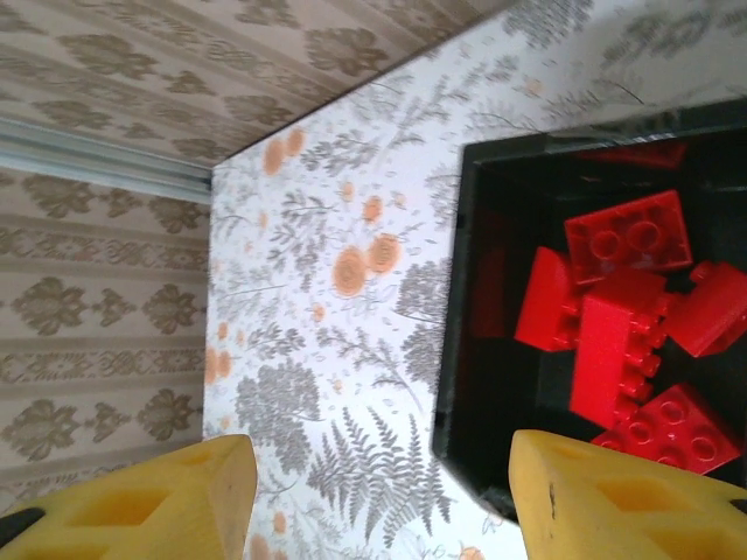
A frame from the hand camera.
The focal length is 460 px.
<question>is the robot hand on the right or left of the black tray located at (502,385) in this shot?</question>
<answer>left</answer>
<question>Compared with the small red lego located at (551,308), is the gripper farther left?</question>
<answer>yep</answer>
